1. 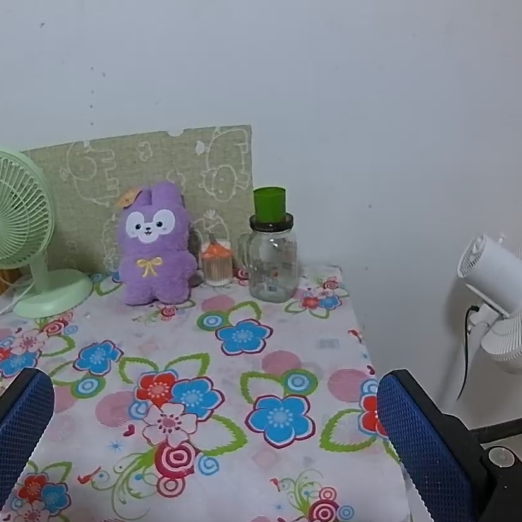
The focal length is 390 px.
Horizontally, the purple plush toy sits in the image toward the left.
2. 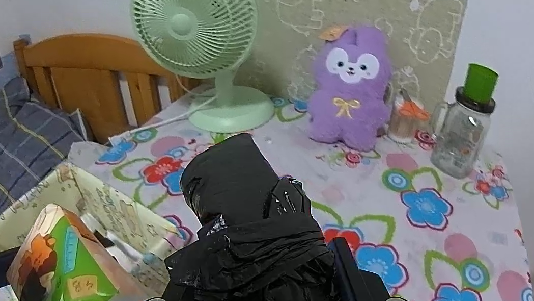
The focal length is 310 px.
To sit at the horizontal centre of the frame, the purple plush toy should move left.
